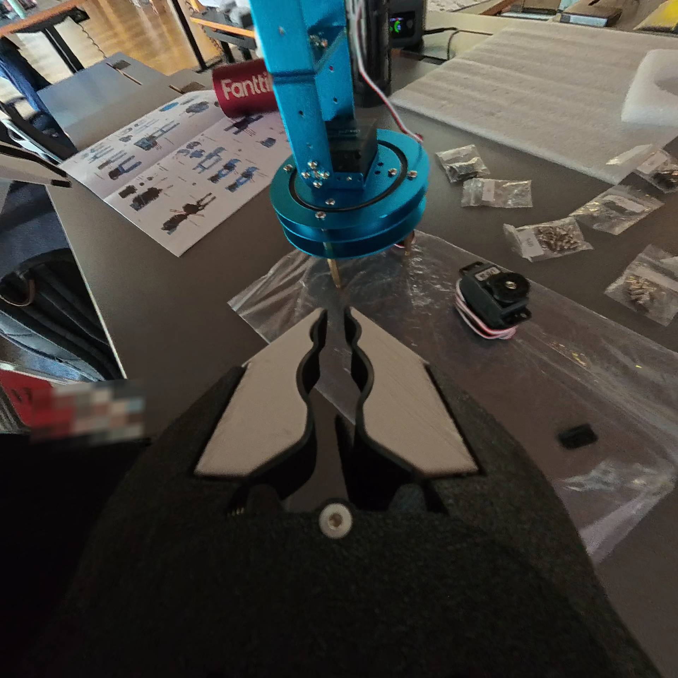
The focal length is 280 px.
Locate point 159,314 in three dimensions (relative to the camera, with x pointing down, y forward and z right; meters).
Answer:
(-0.024, 0.281, -0.178)

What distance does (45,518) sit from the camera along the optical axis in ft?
0.620

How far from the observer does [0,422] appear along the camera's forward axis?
0.299 metres

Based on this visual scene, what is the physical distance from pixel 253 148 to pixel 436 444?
1.557 feet

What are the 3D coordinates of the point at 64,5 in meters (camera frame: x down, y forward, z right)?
(-2.665, 2.273, -2.191)

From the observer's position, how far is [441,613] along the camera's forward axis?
0.041 m

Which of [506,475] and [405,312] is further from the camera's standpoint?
[405,312]

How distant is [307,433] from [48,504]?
0.802 feet

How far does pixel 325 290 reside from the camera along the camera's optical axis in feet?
0.850

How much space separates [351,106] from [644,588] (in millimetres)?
321

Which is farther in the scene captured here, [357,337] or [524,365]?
[524,365]

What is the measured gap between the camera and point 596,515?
152mm

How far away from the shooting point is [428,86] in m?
0.400

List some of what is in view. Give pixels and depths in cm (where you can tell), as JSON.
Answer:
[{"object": "black servo", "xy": [493, 301], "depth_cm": 17.5}, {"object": "clear plastic sheet", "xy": [477, 367]}, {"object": "white foam sheet", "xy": [513, 102], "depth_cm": 34.4}]

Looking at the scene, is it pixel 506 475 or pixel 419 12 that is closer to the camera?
pixel 506 475

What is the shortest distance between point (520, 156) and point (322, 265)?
0.243 meters

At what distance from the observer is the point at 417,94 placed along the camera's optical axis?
39.4cm

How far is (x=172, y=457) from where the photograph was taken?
6.6 cm
